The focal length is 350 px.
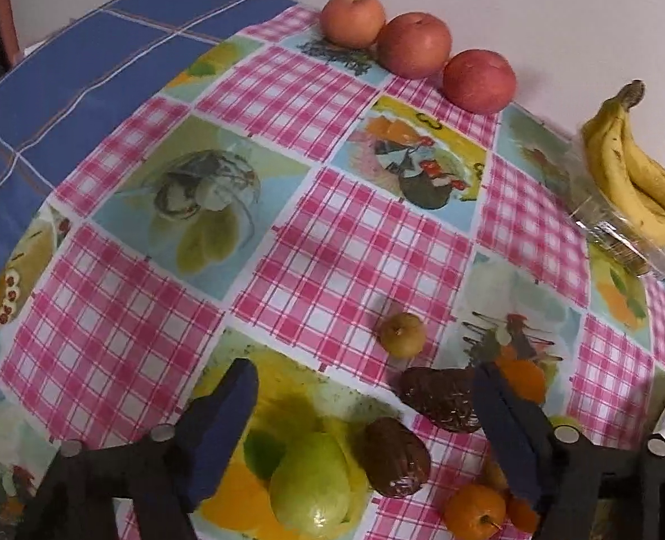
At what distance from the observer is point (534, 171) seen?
0.302 m

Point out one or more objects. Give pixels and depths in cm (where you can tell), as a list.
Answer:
- orange (474, 513): 14.0 cm
- green guava (311, 484): 13.0 cm
- blue cloth (18, 111)
- small yellow-green fruit (402, 334): 18.1 cm
- dark brown scaly fruit (399, 459): 15.0 cm
- worktop (332, 234): 22.2 cm

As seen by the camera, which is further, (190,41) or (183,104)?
(190,41)

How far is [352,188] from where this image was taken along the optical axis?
238 mm

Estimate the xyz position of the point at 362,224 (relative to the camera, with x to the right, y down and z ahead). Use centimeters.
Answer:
(2.0, -3.1, 22.9)

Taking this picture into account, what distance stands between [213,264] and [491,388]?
0.164 metres

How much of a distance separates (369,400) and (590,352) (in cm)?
19.4

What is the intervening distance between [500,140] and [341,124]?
17.5 centimetres

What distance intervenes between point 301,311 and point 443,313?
0.299 ft

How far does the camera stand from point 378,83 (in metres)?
0.303

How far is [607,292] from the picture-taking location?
0.248 meters

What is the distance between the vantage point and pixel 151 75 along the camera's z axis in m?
0.256

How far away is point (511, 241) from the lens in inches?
9.67

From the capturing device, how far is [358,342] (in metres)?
0.196

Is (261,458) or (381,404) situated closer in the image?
(261,458)

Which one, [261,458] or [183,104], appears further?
[183,104]

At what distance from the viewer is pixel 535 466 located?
0.199ft

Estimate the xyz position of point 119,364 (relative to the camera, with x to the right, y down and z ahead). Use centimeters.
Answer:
(-12.1, 5.2, 16.3)
